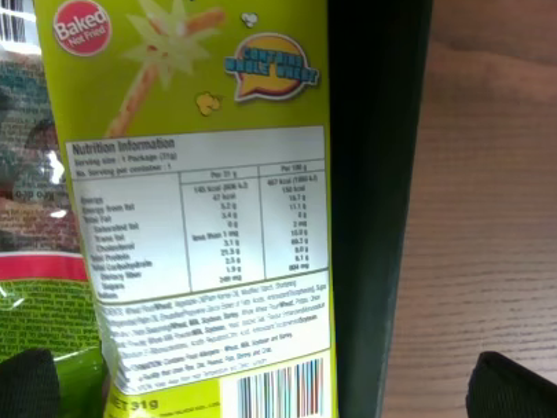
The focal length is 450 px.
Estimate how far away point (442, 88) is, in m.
0.200
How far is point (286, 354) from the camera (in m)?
0.142
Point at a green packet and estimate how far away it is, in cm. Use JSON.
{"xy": [187, 55], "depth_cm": 11.9}
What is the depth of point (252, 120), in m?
0.126
